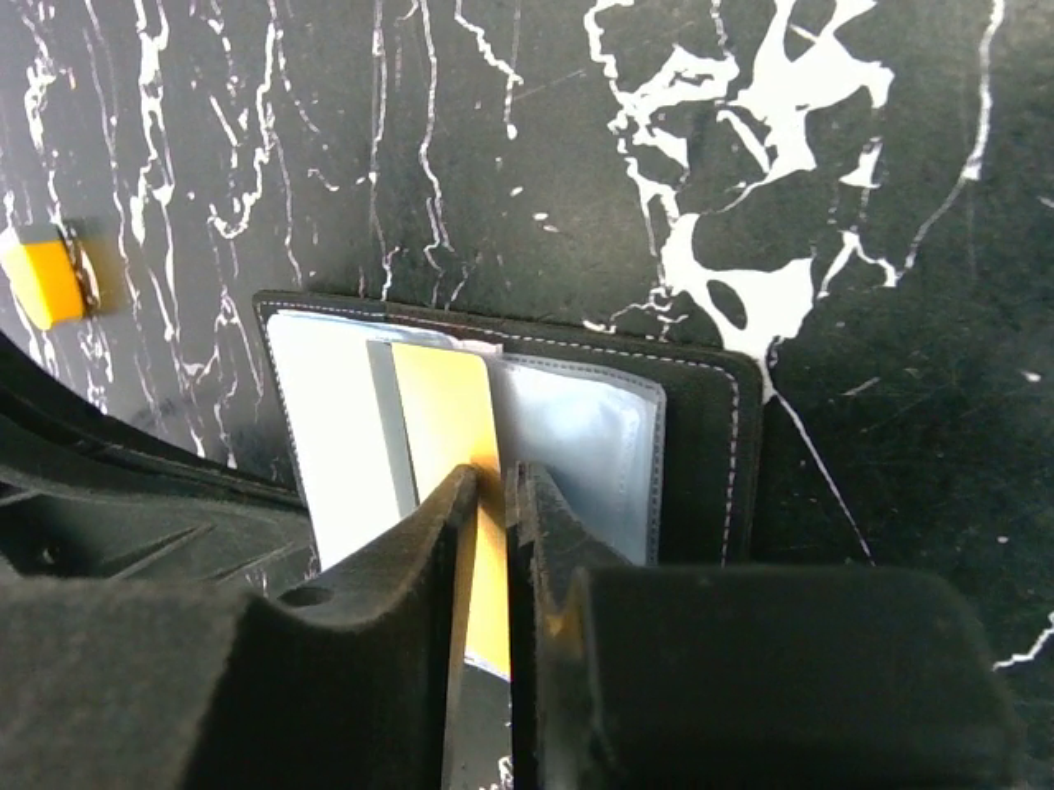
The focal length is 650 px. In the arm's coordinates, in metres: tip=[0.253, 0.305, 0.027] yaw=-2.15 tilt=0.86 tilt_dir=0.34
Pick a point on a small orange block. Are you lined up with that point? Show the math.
Small orange block: at (46, 274)
Spot straight below the gripper: (502, 469)
Gap right in the picture ≈ -0.312 m
Gap up in the picture ≈ 0.002 m
Picture right, in the arm's axes = (cos(yaw), sin(yaw)) = (cos(-2.15), sin(-2.15)) = (-0.547, -0.837)
Picture up, in the arm's axes = (-sin(yaw), cos(yaw)) = (0.837, -0.547)
Move = gap right × picture right + gap up × picture up = -0.312 × (-0.547, -0.837) + 0.002 × (0.837, -0.547) = (0.172, 0.260) m
Target = tip + move = (0.253, 0.305) + (0.172, 0.260) = (0.425, 0.565) m
Length of the move = √(0.172² + 0.260²) = 0.312 m
Lined up (within 0.02 m)? 0.312 ≥ 0.02, so no
